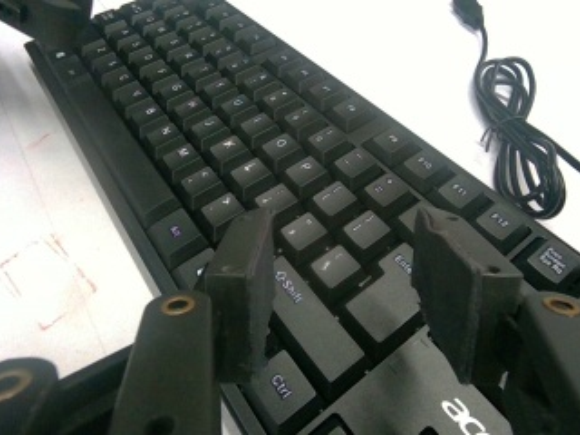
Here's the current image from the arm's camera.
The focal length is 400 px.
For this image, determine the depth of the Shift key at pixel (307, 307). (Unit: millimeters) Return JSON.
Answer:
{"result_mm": 131}
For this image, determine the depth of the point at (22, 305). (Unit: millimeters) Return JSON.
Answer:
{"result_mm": 162}
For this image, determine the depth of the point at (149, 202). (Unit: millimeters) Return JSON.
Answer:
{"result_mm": 165}
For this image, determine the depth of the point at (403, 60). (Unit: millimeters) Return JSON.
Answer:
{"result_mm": 249}
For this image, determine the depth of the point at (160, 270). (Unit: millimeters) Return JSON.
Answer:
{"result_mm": 150}
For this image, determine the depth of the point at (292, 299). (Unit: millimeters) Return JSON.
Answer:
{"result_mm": 133}
